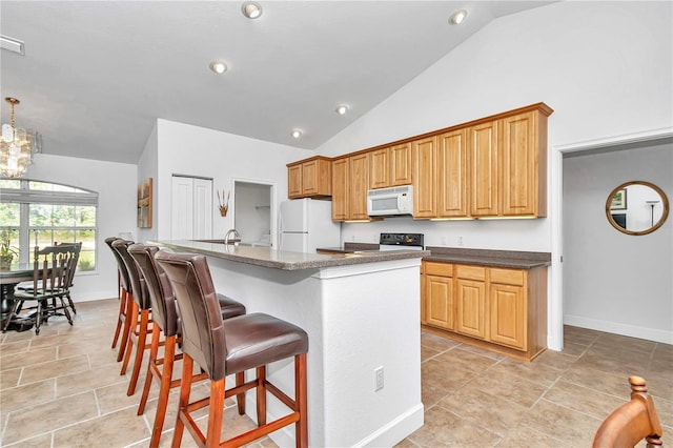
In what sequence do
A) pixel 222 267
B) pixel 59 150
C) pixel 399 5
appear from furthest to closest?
1. pixel 59 150
2. pixel 399 5
3. pixel 222 267

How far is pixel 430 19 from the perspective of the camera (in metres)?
3.48

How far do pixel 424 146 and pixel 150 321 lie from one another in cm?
355

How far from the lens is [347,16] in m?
3.21

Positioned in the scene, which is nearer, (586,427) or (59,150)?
(586,427)

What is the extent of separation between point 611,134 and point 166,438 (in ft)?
14.4

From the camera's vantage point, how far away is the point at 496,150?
3391 mm

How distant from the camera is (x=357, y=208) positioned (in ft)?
16.4

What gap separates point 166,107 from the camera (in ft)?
13.7

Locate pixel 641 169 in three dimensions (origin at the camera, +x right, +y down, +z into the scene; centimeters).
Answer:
(346, -61, 355)

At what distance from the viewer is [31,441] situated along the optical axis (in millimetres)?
1856

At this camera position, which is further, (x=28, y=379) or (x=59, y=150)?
(x=59, y=150)

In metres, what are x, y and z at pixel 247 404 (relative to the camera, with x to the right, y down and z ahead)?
(-0.59, 1.20, 2.08)

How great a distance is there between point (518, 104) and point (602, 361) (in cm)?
276

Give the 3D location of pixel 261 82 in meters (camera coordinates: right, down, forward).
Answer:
(-0.96, -1.81, 4.00)

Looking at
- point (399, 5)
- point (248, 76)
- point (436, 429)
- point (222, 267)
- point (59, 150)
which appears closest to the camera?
point (436, 429)

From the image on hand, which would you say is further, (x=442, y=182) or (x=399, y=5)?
(x=442, y=182)

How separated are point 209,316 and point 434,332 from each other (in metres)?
3.18

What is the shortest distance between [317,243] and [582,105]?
3.87 m

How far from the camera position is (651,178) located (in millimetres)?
3494

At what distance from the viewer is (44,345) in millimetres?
3430

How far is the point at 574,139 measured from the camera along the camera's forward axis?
3225 millimetres

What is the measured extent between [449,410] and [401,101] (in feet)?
13.4
